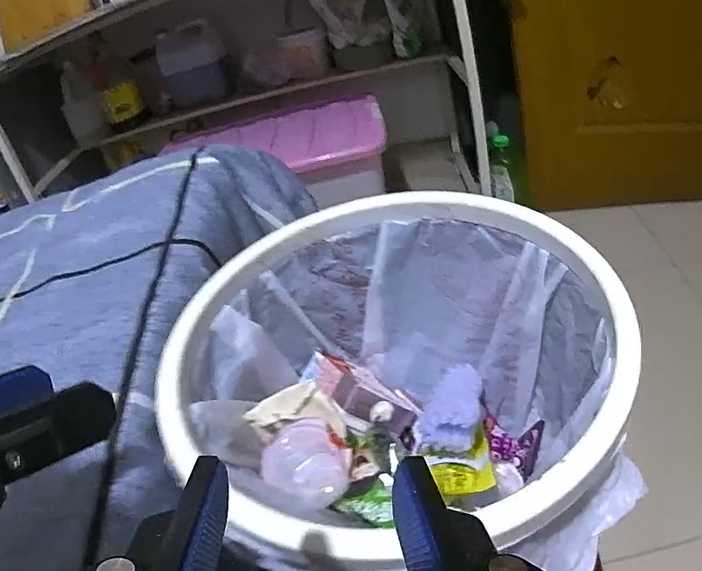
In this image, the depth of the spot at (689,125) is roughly 102.3 centimeters.
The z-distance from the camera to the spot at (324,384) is 31.9 centimeters.
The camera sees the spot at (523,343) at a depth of 31.9 centimeters.
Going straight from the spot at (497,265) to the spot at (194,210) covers 24.4 centimeters.
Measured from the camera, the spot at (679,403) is 71.9 centimeters away.
